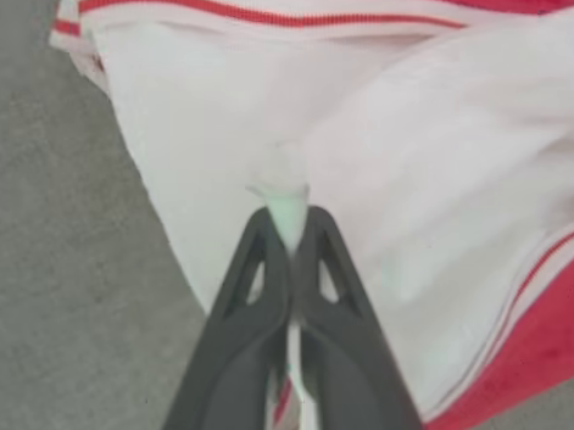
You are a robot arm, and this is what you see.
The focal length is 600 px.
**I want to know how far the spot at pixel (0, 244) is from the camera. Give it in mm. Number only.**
193

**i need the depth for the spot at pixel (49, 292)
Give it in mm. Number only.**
196

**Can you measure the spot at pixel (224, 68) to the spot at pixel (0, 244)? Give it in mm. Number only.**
92

